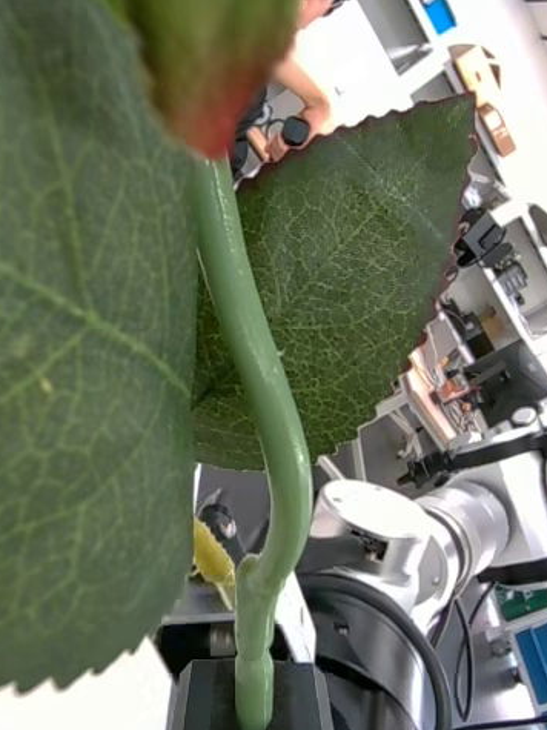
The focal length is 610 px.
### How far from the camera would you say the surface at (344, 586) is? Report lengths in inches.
10.5 in

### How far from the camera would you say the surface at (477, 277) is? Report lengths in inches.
215.2 in

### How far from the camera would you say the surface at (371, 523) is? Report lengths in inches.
12.4 in

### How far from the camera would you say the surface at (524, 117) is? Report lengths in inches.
205.5 in

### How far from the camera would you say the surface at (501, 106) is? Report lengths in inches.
204.2 in

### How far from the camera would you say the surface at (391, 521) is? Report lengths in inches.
12.6 in

